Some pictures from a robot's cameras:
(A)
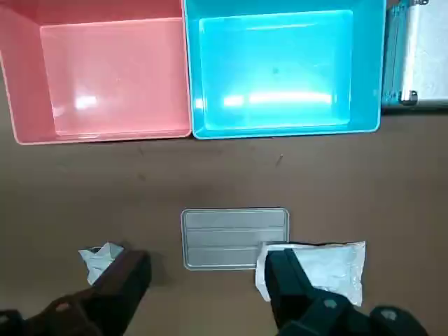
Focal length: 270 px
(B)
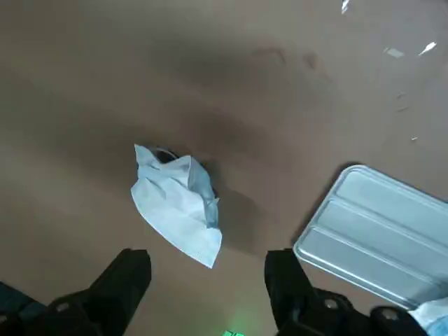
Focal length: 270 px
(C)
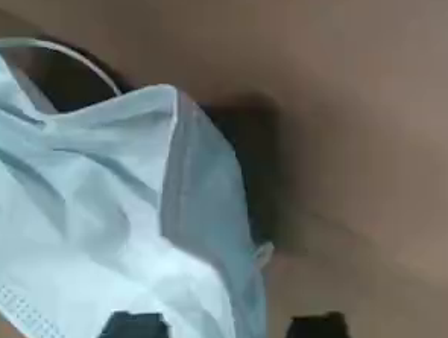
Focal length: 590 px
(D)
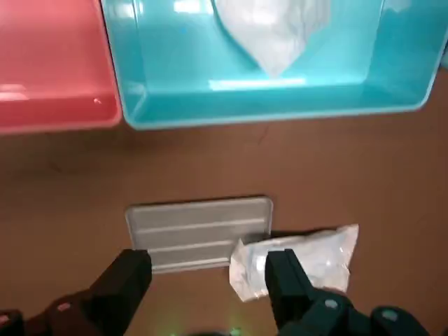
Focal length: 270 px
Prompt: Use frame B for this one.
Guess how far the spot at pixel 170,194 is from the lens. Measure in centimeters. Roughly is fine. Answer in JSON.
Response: {"estimate_cm": 34}

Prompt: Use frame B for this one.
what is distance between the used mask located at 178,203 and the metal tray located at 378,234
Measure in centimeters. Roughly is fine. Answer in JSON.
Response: {"estimate_cm": 25}

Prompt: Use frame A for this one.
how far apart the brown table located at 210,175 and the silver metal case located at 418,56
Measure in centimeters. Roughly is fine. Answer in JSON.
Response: {"estimate_cm": 41}

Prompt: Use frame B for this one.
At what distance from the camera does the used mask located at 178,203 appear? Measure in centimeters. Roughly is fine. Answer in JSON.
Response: {"estimate_cm": 34}

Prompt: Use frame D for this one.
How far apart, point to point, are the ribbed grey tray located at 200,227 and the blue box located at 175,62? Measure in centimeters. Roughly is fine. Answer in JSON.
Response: {"estimate_cm": 26}

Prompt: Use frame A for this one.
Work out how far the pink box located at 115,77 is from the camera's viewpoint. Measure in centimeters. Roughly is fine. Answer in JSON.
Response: {"estimate_cm": 55}

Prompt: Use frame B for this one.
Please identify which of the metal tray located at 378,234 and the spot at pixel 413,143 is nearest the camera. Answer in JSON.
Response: {"estimate": "spot at pixel 413,143"}

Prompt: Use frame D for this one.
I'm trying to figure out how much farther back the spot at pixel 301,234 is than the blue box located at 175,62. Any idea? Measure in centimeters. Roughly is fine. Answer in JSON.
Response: {"estimate_cm": 14}

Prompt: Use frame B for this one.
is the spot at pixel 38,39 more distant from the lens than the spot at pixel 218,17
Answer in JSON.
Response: {"estimate": true}

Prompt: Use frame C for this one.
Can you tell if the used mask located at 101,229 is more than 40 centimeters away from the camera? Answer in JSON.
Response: {"estimate": false}

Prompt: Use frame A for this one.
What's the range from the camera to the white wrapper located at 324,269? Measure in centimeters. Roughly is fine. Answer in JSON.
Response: {"estimate_cm": 60}

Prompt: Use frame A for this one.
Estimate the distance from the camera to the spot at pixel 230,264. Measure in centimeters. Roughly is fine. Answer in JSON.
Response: {"estimate_cm": 62}

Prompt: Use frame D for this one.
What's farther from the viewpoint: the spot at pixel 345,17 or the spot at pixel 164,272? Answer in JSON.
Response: {"estimate": "spot at pixel 164,272"}

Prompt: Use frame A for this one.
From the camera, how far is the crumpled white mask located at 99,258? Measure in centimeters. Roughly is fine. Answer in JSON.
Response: {"estimate_cm": 61}

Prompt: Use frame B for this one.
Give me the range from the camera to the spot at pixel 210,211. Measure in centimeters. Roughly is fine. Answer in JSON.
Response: {"estimate_cm": 33}

